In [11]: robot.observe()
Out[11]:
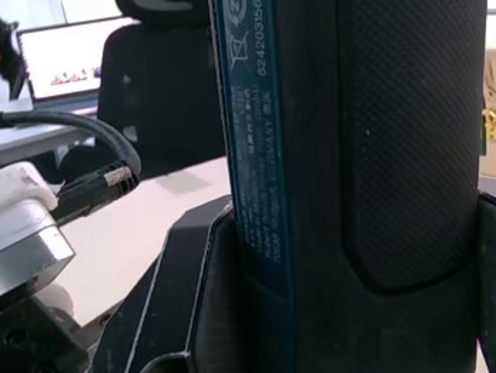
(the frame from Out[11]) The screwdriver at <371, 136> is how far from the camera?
The screwdriver at <371, 136> lies at roughly 67 mm from the camera.

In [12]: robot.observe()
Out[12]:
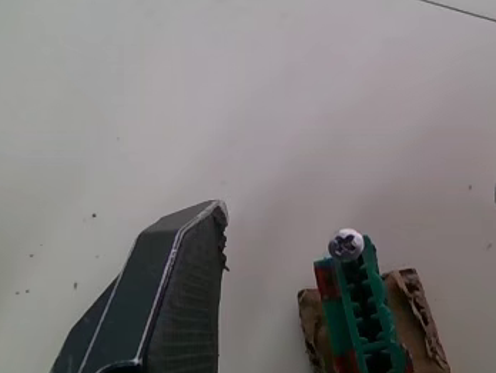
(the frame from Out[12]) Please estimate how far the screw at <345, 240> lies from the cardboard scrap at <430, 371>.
The segment joining the screw at <345, 240> and the cardboard scrap at <430, 371> has a length of 28 mm.

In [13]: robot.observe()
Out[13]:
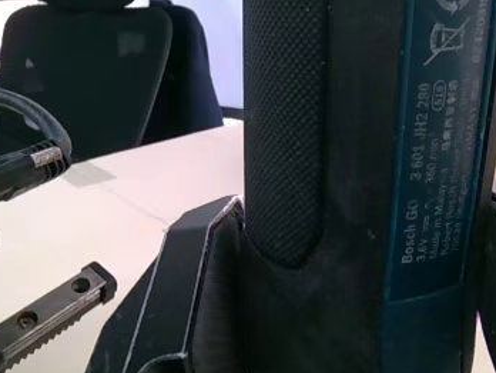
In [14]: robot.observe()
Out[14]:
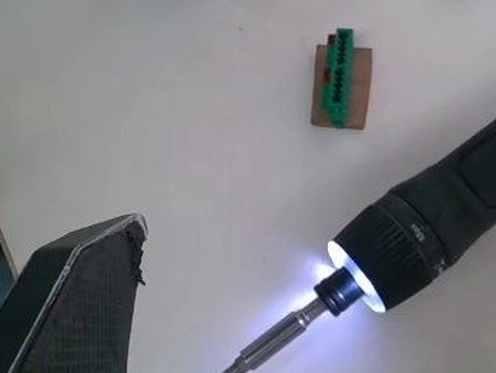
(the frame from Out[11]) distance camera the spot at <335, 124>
The photo places the spot at <335, 124> at a depth of 67 mm.

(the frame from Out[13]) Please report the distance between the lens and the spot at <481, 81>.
Seen from the camera, the spot at <481, 81> lies at a depth of 68 mm.

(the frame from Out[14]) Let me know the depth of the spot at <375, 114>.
The estimated depth of the spot at <375, 114> from the camera is 265 mm.

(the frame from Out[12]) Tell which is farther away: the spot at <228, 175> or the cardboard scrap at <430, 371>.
Comparing the cardboard scrap at <430, 371> and the spot at <228, 175>, the more distant object is the spot at <228, 175>.

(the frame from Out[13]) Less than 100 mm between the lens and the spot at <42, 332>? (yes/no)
no

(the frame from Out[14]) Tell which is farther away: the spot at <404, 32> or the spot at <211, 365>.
Between the spot at <211, 365> and the spot at <404, 32>, the one that lies farther from the camera is the spot at <404, 32>.

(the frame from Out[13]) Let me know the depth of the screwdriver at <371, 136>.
The screwdriver at <371, 136> is at a depth of 68 mm.

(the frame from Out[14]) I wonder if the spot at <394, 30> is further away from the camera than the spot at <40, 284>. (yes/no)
yes

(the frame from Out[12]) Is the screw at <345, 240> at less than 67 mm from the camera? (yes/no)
no

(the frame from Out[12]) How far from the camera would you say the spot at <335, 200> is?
The spot at <335, 200> sits 126 mm from the camera.

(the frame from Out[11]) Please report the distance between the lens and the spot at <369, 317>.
In camera coordinates, the spot at <369, 317> has a depth of 75 mm.

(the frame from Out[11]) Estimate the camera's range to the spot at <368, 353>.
The z-distance from the camera to the spot at <368, 353> is 78 mm.

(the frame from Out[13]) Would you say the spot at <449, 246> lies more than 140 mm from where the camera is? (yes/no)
no

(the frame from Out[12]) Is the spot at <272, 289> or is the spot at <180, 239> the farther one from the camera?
Of the spot at <272, 289> and the spot at <180, 239>, the one with the larger depth is the spot at <272, 289>.

